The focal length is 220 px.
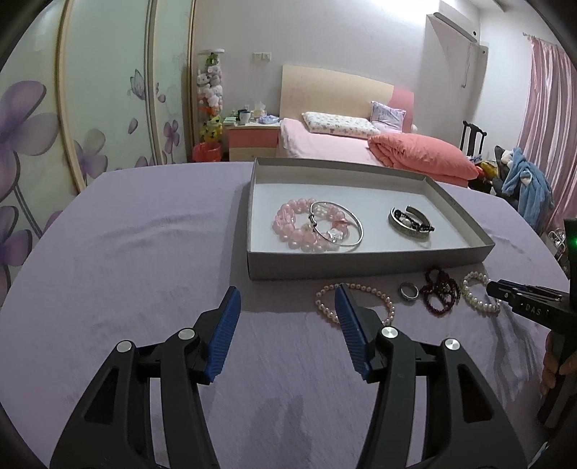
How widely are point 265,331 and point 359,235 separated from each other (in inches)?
6.20

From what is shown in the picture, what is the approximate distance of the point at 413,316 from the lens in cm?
17.1

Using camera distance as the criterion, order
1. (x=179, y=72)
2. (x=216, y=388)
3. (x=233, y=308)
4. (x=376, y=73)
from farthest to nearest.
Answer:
(x=376, y=73) → (x=179, y=72) → (x=216, y=388) → (x=233, y=308)

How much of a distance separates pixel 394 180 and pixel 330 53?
2075 millimetres

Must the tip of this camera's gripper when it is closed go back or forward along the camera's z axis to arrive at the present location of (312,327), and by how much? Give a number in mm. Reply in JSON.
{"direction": "forward", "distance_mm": 31}

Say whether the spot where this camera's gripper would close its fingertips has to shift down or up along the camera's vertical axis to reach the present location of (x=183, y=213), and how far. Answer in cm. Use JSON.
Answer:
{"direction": "up", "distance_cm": 6.1}

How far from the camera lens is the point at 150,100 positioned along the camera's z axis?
101.6cm

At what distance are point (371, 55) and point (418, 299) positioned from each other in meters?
2.470

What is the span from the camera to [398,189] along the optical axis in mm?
359

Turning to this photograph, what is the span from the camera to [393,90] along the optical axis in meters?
1.804

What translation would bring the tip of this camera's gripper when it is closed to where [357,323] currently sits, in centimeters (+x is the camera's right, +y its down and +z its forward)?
(2.9, 0.1, -4.8)

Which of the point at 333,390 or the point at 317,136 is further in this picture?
the point at 317,136

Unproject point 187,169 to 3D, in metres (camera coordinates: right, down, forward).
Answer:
(-0.180, -0.115, 0.358)

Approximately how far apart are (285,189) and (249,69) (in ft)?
6.642

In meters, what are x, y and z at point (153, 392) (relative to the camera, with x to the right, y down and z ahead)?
(-0.093, 0.109, 0.103)

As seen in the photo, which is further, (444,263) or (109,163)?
(109,163)

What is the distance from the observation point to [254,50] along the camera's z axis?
1529 millimetres

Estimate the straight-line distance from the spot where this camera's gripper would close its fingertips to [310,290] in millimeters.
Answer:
63

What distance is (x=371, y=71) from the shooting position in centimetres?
171.8

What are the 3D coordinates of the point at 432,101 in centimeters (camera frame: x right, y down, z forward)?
(174.8, -160.3, 190.5)

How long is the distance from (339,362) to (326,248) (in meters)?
0.119

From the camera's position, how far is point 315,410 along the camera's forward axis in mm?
111

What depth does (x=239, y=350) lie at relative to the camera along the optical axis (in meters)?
0.141

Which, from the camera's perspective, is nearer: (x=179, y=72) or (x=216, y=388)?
(x=216, y=388)

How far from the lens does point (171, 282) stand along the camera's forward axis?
0.179 m

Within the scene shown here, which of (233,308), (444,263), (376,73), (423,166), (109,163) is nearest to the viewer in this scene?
(233,308)

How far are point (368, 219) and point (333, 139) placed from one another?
4.990 feet
